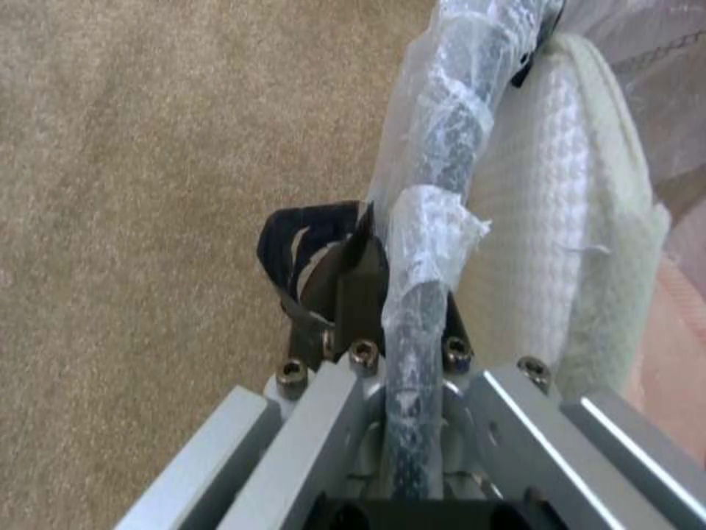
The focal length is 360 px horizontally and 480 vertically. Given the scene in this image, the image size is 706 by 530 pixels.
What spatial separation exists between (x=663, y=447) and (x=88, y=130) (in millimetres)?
426

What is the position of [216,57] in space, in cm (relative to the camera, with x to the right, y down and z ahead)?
(-15.3, -17.9, 40.6)

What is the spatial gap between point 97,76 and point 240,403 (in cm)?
39.1

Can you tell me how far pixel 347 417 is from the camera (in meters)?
0.082

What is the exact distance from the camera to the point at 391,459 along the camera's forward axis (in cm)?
9.2

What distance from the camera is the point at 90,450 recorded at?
276 mm

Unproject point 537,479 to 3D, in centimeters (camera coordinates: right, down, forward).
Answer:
(3.7, 3.2, 7.2)

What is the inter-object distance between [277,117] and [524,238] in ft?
1.075

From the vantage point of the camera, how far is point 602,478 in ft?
0.206

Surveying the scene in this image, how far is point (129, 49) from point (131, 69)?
19 millimetres

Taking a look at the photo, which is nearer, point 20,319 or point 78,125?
point 20,319

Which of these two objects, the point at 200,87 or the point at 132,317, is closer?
the point at 132,317

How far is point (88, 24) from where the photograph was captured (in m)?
0.364

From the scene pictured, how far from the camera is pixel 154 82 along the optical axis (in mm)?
373

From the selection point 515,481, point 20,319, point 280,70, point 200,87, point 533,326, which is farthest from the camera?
point 280,70

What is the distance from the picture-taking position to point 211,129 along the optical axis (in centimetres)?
38.0

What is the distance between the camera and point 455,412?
96 millimetres
